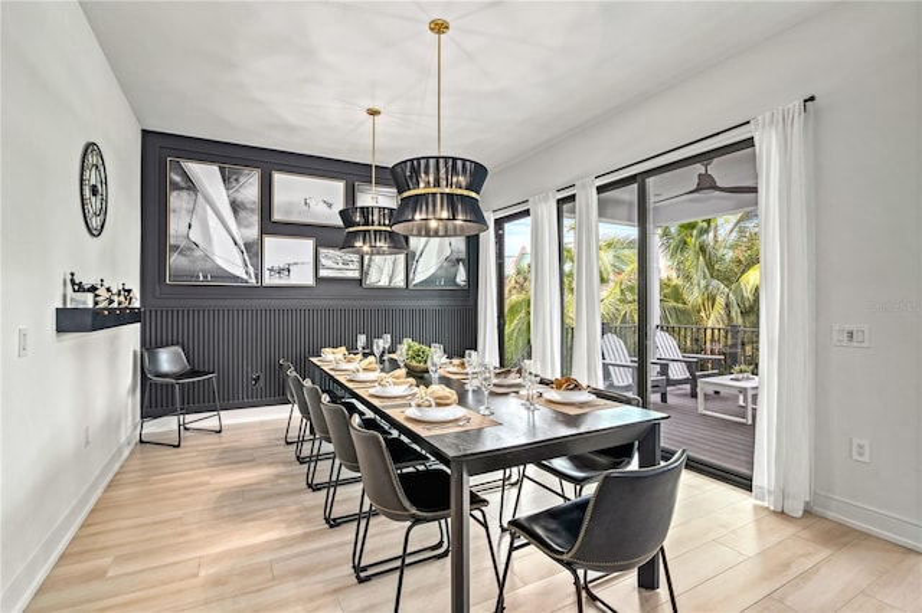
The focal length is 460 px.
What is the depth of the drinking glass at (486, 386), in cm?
231.1
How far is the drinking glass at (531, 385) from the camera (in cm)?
211.9
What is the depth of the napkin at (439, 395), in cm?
220.1
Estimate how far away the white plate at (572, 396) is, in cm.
222.3
